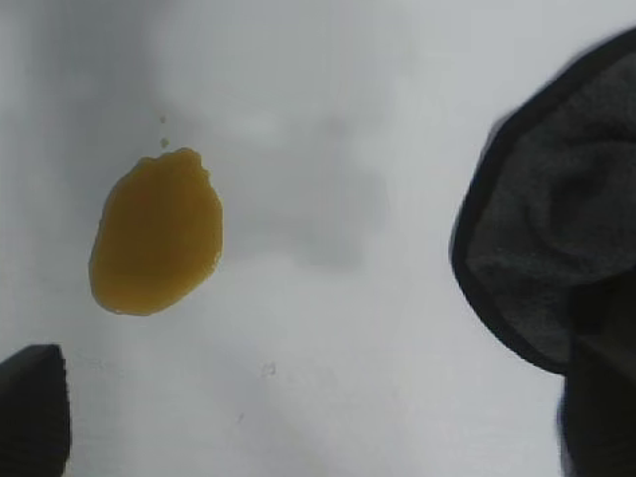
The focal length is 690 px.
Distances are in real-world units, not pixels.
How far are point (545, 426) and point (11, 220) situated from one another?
0.241 meters

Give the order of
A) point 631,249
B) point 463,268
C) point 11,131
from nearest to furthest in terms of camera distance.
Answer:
point 631,249
point 463,268
point 11,131

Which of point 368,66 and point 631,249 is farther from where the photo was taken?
point 368,66

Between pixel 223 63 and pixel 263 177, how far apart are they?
0.169 feet

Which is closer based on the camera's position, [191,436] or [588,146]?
[588,146]

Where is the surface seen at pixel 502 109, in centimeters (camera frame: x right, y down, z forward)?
(7.1, -5.0, 26.5)

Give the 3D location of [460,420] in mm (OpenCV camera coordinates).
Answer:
(56, 71, 275)

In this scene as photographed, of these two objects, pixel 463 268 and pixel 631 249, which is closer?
pixel 631 249

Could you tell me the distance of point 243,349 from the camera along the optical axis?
291mm

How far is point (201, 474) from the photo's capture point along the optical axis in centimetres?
29.4

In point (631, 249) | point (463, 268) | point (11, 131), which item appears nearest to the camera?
point (631, 249)

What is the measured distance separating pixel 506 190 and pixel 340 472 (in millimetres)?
131

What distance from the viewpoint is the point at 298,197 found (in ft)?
0.931

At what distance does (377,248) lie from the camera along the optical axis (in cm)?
27.8

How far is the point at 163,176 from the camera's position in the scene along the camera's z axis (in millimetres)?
286

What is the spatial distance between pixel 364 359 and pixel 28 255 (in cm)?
15.6

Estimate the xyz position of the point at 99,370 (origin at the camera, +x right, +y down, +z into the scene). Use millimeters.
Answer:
(-95, 58, 302)

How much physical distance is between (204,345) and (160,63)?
0.402ft

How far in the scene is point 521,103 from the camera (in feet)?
0.863

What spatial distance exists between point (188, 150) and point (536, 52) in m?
0.145

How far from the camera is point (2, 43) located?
307 millimetres

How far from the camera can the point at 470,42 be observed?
266mm

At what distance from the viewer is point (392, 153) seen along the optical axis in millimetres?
275
